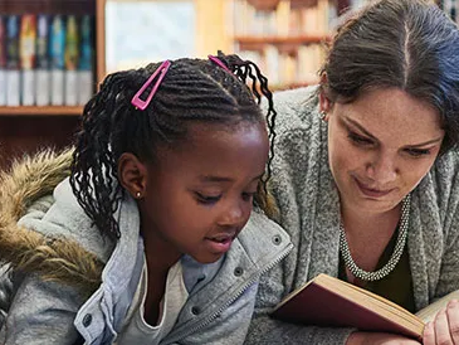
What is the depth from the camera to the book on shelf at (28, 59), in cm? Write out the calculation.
Opposite edges: (28, 14), (25, 105)
Physical size across the view ~ 30.9 cm
Apparent size = sqrt((28 - 25)**2 + (105 - 14)**2) = 91 px
Focal length ~ 990 px
Distance from the camera = focal length * physical size / apparent size = 990 * 30.9 / 91 = 336.2 cm
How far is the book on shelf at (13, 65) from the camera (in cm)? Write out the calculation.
Opposite edges: (12, 14), (13, 105)
Physical size across the view ~ 30.6 cm
Apparent size = sqrt((13 - 12)**2 + (105 - 14)**2) = 91 px
Distance from the camera = focal length * physical size / apparent size = 990 * 30.6 / 91 = 332.9 cm
